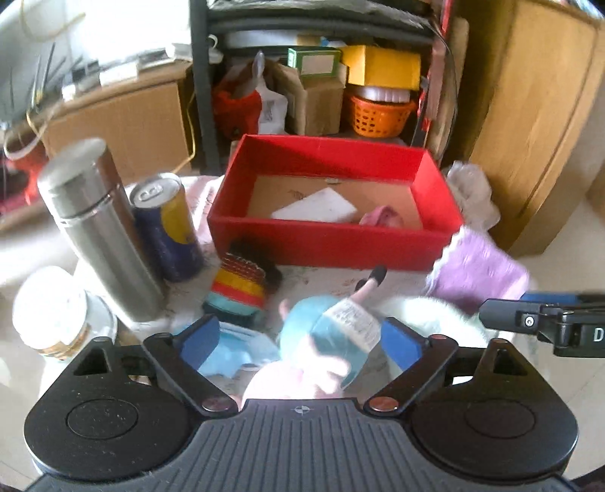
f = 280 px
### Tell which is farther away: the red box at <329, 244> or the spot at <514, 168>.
spot at <514, 168>

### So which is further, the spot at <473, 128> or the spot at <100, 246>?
spot at <473, 128>

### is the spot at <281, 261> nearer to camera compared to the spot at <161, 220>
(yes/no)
no

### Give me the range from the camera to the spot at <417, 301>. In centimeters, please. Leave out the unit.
22.9

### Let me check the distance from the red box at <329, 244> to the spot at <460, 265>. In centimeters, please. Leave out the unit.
13.5

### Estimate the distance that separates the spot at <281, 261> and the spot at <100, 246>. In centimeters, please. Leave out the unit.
19.3

